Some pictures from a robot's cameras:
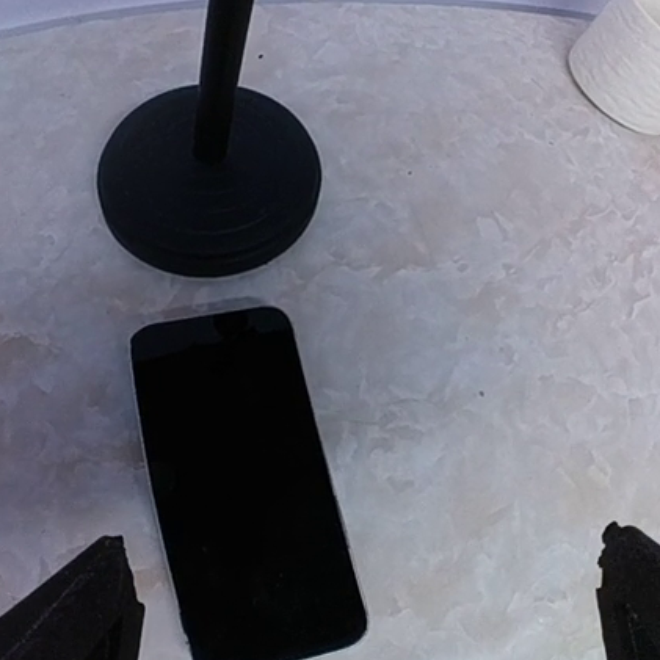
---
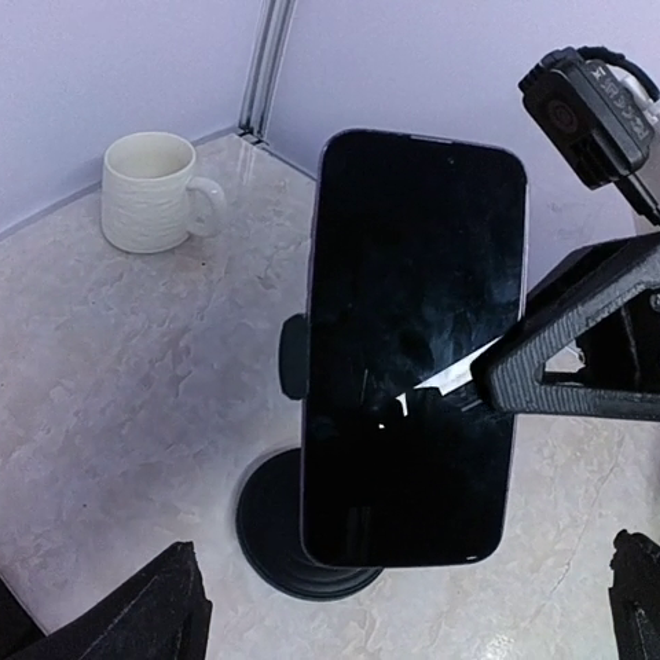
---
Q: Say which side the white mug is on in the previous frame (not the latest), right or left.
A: Right
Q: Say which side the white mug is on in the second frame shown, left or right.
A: Left
